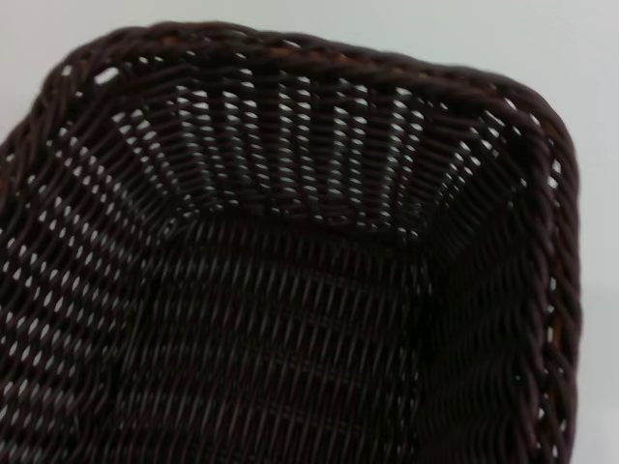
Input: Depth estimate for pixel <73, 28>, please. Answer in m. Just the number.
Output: 0.381
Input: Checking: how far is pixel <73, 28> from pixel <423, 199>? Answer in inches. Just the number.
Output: 10.3
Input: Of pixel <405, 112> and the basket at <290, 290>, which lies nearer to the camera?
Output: pixel <405, 112>
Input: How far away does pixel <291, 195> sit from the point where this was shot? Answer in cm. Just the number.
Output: 28.8
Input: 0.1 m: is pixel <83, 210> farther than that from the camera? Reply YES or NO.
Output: YES
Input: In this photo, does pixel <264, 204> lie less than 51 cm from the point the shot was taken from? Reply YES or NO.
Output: YES
